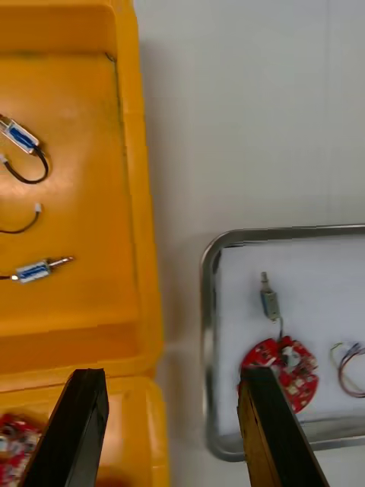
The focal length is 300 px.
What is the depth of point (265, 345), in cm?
33.9
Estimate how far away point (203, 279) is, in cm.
29.7
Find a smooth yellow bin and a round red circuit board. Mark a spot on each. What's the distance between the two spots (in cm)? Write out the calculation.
Smooth yellow bin: pixel (79, 80), depth ~ 28.2 cm
Round red circuit board: pixel (293, 366), depth ~ 33.7 cm
Gap in the image plane ~ 37.2 cm
Depth gap = 33.7 - 28.2 = 5.5 cm
Distance = sqrt(gap in the image plane**2 + depth gap**2) = sqrt(37.2**2 + 5.5**2) = 37.6 cm
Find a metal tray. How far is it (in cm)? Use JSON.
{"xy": [334, 431], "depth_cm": 35.4}
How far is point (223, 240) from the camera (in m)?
0.289
